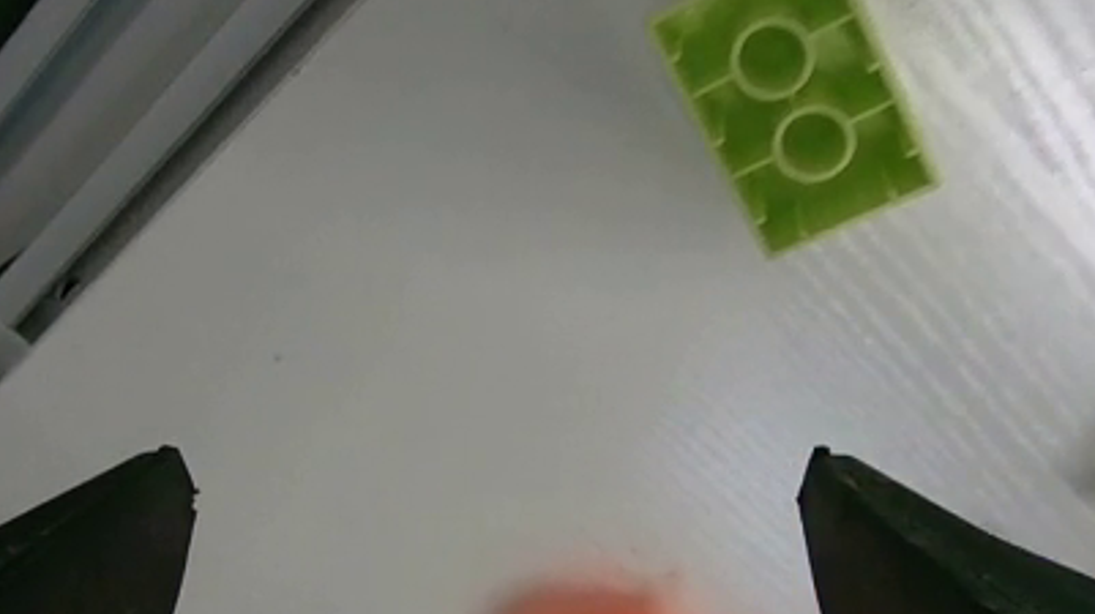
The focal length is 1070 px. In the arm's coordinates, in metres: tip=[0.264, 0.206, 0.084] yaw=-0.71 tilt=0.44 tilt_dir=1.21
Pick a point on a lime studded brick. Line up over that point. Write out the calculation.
Lime studded brick: pixel (776, 64)
Where the gripper would land: (565, 259)
Offset right in the image ~ 0.037 m
Offset up in the image ~ 0.045 m
Image right, in the arm's axes = (cos(yaw), sin(yaw)) = (cos(-0.71), sin(-0.71)) = (0.758, -0.652)
Image up, in the arm's axes = (-sin(yaw), cos(yaw)) = (0.652, 0.758)
Move = offset right * image right + offset up * image up = 0.037 * (0.758, -0.652) + 0.045 * (0.652, 0.758) = (0.057, 0.010) m
Target = tip + move = (0.264, 0.206) + (0.057, 0.010) = (0.321, 0.216) m
Length of the move = sqrt(0.057**2 + 0.010**2) = 0.058 m
Lined up before moving (within 0.02 m)? 0.058 >= 0.02, so no
